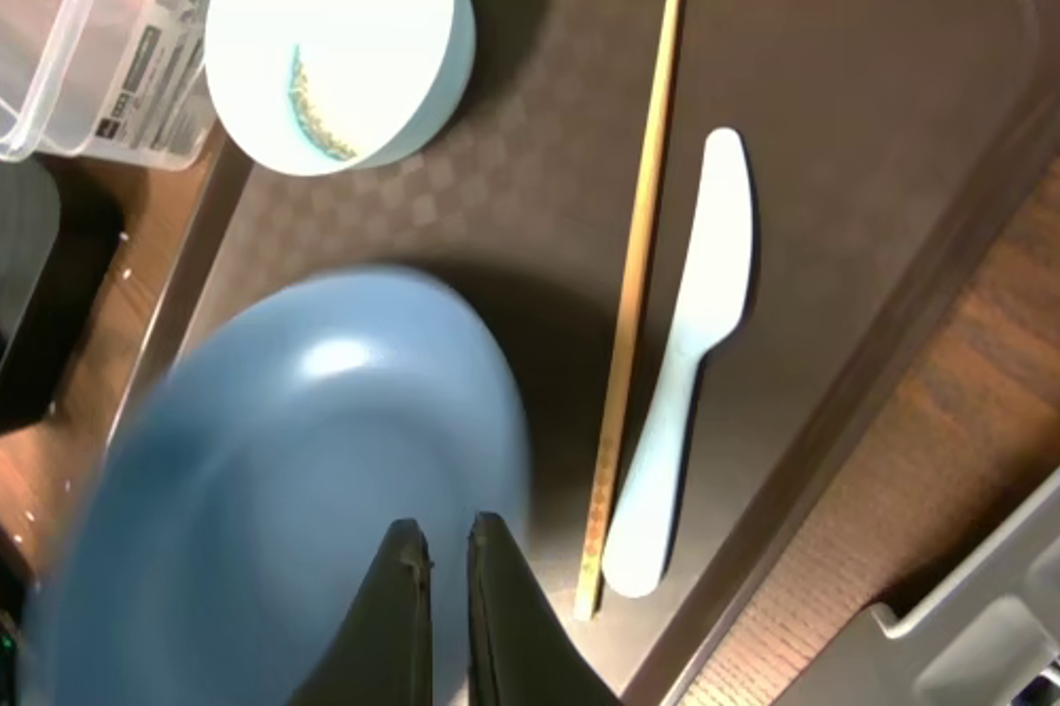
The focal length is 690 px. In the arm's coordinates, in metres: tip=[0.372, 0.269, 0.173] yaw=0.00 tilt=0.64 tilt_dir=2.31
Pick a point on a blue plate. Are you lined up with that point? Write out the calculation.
Blue plate: pixel (327, 427)
Where the gripper would land if lowered vertically: (672, 428)
Offset right in the picture ≈ -0.145 m
Offset up in the picture ≈ -0.006 m
Picture right, in the arm's axes = (cos(yaw), sin(yaw)) = (cos(0.00), sin(0.00)) = (1.000, 0.000)
Picture up, in the arm's axes = (-sin(yaw), cos(yaw)) = (0.000, 1.000)
Move = offset right * picture right + offset up * picture up = -0.145 * (1.000, 0.000) + (-0.006) * (0.000, 1.000) = (-0.145, -0.006) m
New position = tip + move = (0.372, 0.269) + (-0.145, -0.006) = (0.227, 0.263) m
Distance to move = sqrt((-0.145)^2 + (-0.006)^2) = 0.145 m
Lined up (within 0.02 m)? 0.145 >= 0.02, so no
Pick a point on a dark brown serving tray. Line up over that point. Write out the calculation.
Dark brown serving tray: pixel (902, 68)
Where the gripper would land if lowered vertically: (672, 428)
Offset right in the picture ≈ 0.073 m
Offset up in the picture ≈ 0.121 m
Picture right, in the arm's axes = (cos(yaw), sin(yaw)) = (cos(0.00), sin(0.00)) = (1.000, 0.000)
Picture up, in the arm's axes = (-sin(yaw), cos(yaw)) = (0.000, 1.000)
Move = offset right * picture right + offset up * picture up = 0.073 * (1.000, 0.000) + 0.121 * (0.000, 1.000) = (0.073, 0.121) m
New position = tip + move = (0.372, 0.269) + (0.073, 0.121) = (0.445, 0.390) m
Distance to move = sqrt(0.073^2 + 0.121^2) = 0.141 m
Lined up to begin with (within 0.02 m)? 0.141 >= 0.02, so no
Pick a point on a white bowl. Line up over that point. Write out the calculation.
White bowl: pixel (331, 7)
Where the gripper would land if lowered vertically: (672, 428)
Offset right in the picture ≈ -0.141 m
Offset up in the picture ≈ 0.178 m
Picture right, in the arm's axes = (cos(yaw), sin(yaw)) = (cos(0.00), sin(0.00)) = (1.000, 0.000)
Picture up, in the arm's axes = (-sin(yaw), cos(yaw)) = (0.000, 1.000)
Move = offset right * picture right + offset up * picture up = -0.141 * (1.000, 0.000) + 0.178 * (0.000, 1.000) = (-0.141, 0.178) m
New position = tip + move = (0.372, 0.269) + (-0.141, 0.178) = (0.231, 0.447) m
Distance to move = sqrt((-0.141)^2 + 0.178^2) = 0.227 m
Lined up to begin with (within 0.02 m)? 0.227 >= 0.02, so no
